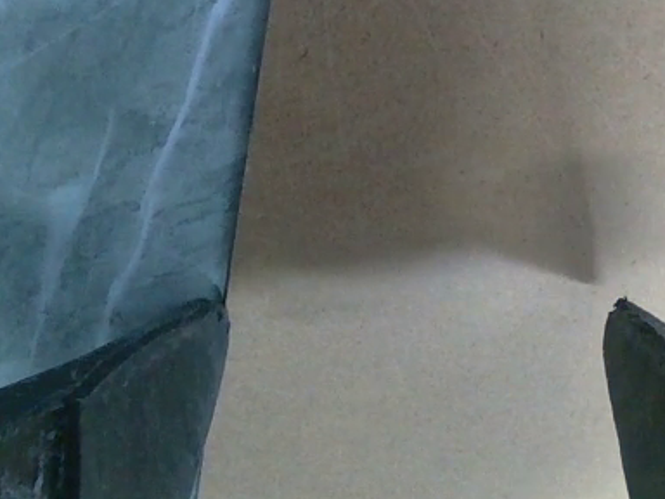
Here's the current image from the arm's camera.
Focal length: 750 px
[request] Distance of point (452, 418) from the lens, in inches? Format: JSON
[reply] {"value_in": 7.3}
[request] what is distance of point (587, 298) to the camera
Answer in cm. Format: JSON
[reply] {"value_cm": 17.2}
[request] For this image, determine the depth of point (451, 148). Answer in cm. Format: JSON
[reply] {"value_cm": 15.3}
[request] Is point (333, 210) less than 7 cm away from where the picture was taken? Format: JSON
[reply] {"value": false}
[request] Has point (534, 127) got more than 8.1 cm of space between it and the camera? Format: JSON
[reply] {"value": true}
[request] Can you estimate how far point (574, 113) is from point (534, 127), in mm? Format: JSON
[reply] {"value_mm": 9}
